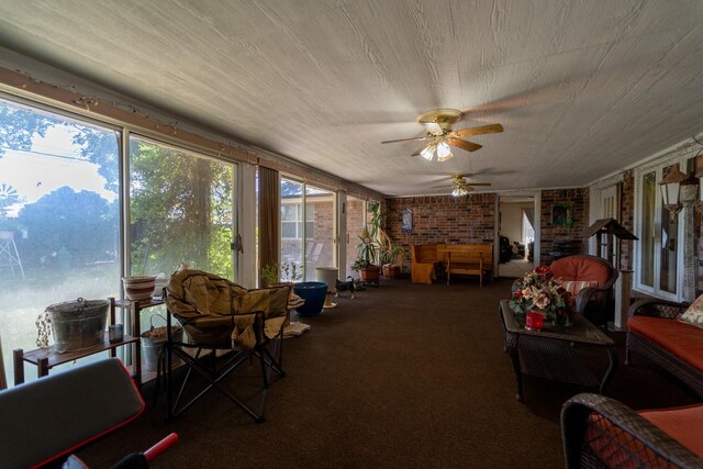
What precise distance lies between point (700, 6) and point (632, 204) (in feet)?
14.0

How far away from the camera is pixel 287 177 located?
14.5ft

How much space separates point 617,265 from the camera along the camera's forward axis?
393cm

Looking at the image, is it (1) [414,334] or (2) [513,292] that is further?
(1) [414,334]

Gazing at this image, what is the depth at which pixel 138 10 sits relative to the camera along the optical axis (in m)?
1.41

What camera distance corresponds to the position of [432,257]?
7.46 m

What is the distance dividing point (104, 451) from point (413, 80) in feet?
9.51

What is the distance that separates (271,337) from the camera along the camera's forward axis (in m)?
2.09

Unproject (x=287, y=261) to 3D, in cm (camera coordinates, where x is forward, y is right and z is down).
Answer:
(486, -105, 45)

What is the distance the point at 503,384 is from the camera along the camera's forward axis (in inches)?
89.4

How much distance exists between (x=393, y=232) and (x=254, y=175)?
540 cm

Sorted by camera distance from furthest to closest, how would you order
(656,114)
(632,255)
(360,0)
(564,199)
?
(564,199)
(632,255)
(656,114)
(360,0)

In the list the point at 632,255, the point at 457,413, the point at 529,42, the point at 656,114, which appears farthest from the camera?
the point at 632,255

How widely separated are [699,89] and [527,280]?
183 cm

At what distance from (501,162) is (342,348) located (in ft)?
11.6

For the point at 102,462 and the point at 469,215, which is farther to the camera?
the point at 469,215

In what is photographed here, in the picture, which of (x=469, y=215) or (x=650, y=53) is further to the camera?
(x=469, y=215)

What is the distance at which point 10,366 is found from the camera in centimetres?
182

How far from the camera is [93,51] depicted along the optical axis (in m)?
1.74

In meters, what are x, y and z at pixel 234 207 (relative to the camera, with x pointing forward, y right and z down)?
(3.48, -1.37, -0.32)

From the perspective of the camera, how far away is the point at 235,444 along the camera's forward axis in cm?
168

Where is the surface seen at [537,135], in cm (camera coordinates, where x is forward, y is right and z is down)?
(322, 202, -107)

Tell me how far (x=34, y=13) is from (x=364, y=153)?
3023mm
